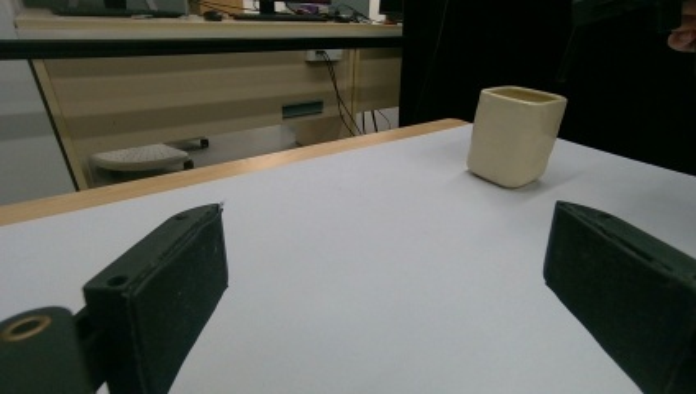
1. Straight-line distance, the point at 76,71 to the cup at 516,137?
1312 millimeters.
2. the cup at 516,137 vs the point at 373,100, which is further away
The point at 373,100.
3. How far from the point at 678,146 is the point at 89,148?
1671 millimeters.
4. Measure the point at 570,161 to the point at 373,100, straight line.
1368 millimeters.
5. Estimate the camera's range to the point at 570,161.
533 millimeters.
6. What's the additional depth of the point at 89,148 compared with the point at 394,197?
818 millimeters.
